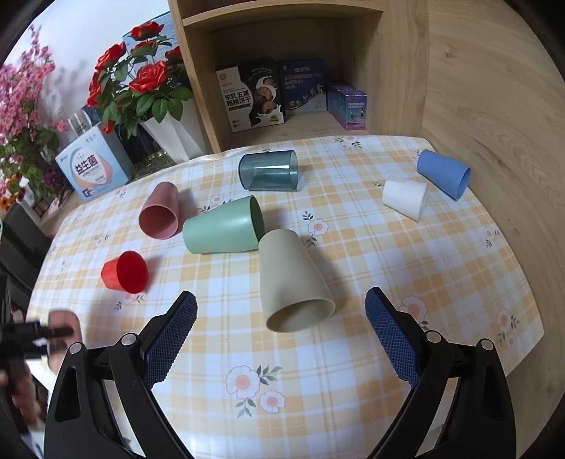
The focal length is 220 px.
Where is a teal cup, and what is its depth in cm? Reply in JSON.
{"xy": [234, 227], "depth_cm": 26.4}
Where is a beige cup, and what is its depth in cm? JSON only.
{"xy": [297, 300], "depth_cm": 17.9}
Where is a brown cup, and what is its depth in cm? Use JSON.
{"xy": [158, 220], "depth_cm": 35.7}
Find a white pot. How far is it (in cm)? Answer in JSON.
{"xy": [181, 139], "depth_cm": 45.2}
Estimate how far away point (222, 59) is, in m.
0.553
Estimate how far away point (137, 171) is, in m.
0.622
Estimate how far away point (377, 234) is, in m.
0.297
